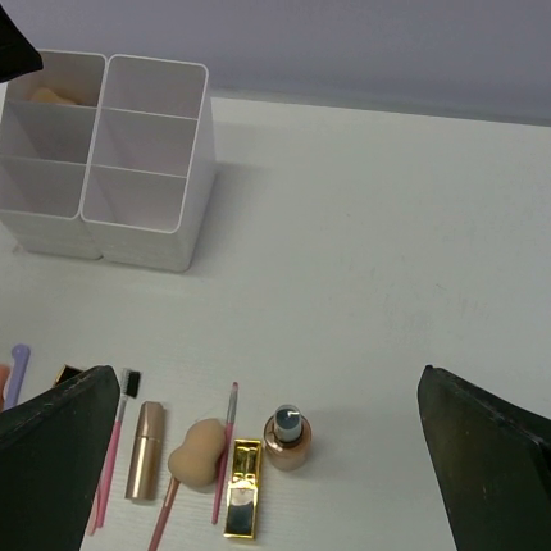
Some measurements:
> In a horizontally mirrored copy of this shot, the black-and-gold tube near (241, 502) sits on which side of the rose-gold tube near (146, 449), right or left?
Left.
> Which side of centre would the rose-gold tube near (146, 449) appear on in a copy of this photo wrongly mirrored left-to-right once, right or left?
Right.
